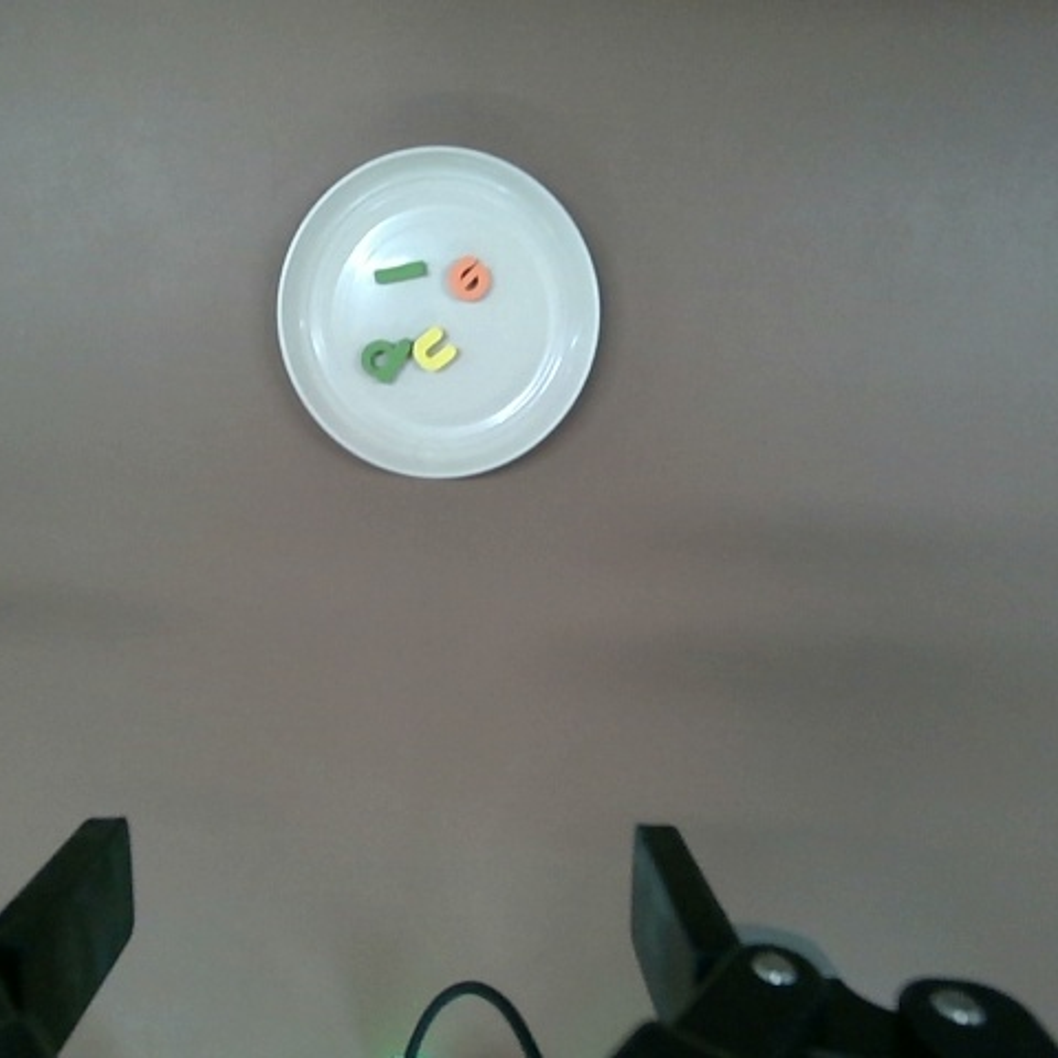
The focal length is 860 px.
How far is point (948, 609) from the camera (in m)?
0.570
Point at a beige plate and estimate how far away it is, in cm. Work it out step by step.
Pixel: (486, 415)
Edge pixels: (322, 197), (555, 429)
Apparent size = sqrt((555 - 322)^2 + (429 - 197)^2) = 329 px
Actual size ≈ 20.1 cm
Distance from the camera = focal length * actual size / apparent size = 860 * 20.1 / 329 = 52.5 cm
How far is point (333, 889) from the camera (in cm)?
65.1
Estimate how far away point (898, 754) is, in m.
0.596
